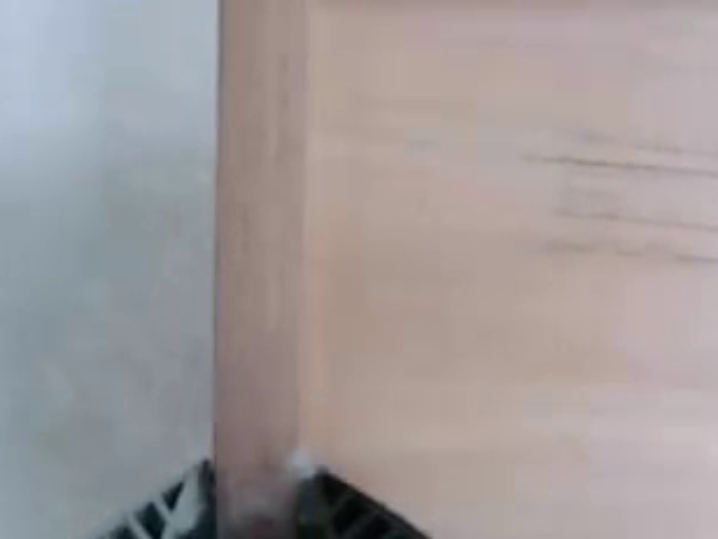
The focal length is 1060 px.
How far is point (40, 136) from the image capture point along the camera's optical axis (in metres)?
0.16

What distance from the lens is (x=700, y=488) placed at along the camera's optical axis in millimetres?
146

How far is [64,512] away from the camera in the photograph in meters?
0.15

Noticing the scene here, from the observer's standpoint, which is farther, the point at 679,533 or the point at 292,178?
the point at 679,533

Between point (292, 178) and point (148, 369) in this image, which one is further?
point (148, 369)

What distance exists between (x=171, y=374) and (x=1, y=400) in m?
0.03

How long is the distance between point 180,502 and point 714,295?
0.246ft

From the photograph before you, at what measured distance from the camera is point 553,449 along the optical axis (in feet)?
0.47

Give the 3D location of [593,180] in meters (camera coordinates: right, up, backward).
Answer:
(0.031, 0.012, -0.144)

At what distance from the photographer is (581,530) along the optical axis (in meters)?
0.15

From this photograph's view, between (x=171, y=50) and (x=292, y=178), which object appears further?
(x=171, y=50)

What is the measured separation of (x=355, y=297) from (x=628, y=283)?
3.6 cm

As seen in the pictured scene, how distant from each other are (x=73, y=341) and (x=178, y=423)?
0.065ft

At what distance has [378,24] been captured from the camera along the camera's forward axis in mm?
138

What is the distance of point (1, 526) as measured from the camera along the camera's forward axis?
15.3 cm

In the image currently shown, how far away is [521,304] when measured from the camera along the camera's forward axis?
0.472 feet

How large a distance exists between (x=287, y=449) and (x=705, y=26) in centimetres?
7.5

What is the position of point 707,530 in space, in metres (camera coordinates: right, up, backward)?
(0.046, -0.035, -0.146)

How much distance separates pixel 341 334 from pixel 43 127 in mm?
57

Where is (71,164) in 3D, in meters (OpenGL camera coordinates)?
(-0.043, 0.016, -0.157)

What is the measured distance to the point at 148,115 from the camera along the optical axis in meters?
0.16
